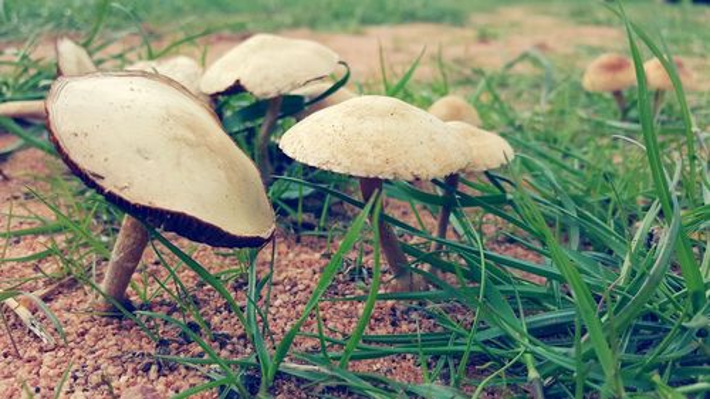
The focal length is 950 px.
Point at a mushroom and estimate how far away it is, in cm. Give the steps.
Position in the image: (155, 165)
Edges: (56, 83), (260, 244)
Apparent size = √((260 − 56)² + (244 − 83)²) = 260 px
True size ≈ 5.4 cm
Depth = focal length × true size ÷ apparent size = 950 × 5.4 ÷ 260 = 19.7 cm
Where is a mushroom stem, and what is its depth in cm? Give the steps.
Position in the image: (391, 243)
Edges: (364, 178), (409, 288)
Apparent size = √((409 − 364)² + (288 − 178)²) = 119 px
True size ≈ 2.9 cm
Depth = focal length × true size ÷ apparent size = 950 × 2.9 ÷ 119 = 23.2 cm
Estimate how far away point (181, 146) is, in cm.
20.0
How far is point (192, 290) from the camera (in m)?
0.238
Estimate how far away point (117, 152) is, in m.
0.191
